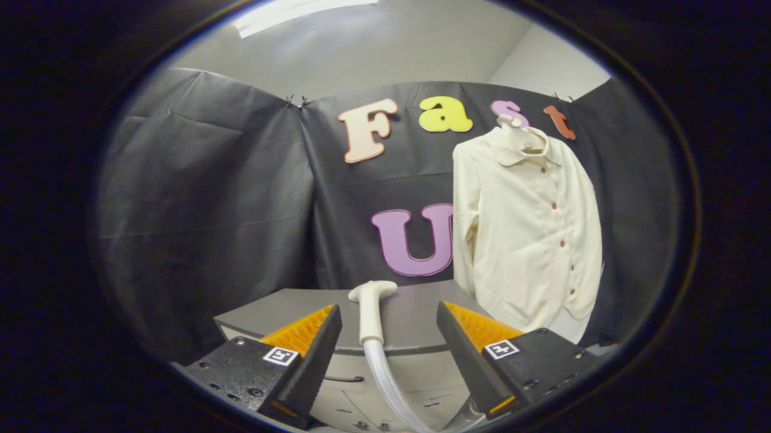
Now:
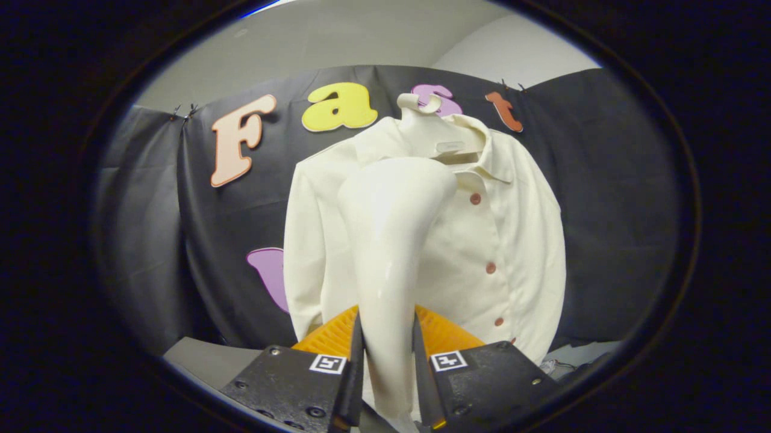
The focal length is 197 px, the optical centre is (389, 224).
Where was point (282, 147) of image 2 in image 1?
[407, 139]
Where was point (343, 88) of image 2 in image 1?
[444, 101]
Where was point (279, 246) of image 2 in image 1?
[406, 209]
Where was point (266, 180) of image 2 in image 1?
[397, 160]
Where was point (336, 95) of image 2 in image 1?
[440, 105]
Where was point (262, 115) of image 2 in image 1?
[387, 114]
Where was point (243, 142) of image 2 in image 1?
[374, 132]
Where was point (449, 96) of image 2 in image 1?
[518, 110]
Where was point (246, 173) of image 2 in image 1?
[379, 155]
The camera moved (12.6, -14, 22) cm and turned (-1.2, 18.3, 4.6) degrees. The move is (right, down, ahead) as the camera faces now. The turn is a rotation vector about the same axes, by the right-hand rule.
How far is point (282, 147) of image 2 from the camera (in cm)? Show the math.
Match in image 1: (407, 139)
Lens distortion: too large to triangulate
Estimated depth ≈ 47.8 cm
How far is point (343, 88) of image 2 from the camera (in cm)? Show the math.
Match in image 1: (444, 101)
Lens distortion: too large to triangulate
Estimated depth ≈ 51.6 cm
